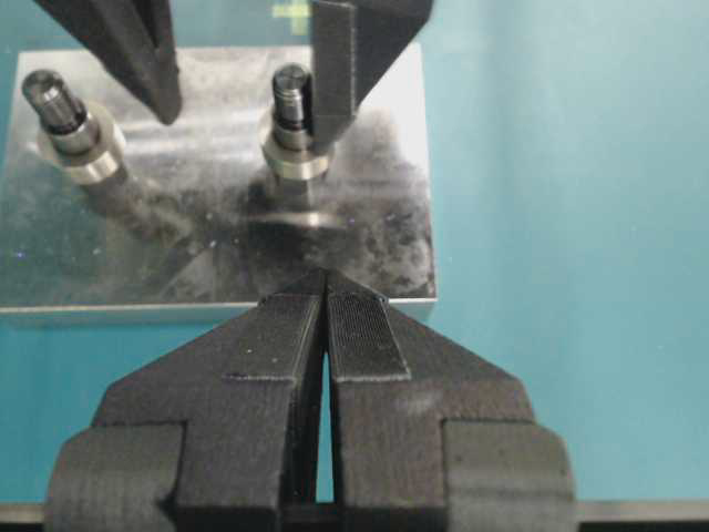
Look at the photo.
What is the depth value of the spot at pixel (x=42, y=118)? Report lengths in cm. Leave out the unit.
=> 20.0
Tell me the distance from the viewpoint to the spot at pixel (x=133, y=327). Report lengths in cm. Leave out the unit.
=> 24.9
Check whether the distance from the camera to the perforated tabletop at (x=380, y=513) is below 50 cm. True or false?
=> Not visible
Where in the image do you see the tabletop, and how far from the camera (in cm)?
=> (x=554, y=221), 26.1 cm
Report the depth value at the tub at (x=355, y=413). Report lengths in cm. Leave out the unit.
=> Not in frame
